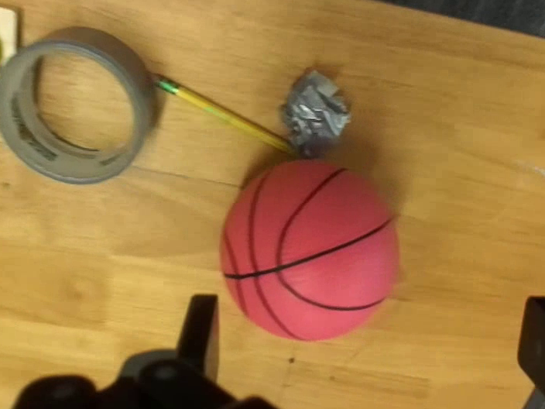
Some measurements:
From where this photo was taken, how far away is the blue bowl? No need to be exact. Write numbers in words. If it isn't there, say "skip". skip
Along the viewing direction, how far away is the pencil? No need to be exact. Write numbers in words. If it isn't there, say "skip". Forty centimetres
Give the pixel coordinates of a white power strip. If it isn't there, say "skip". skip
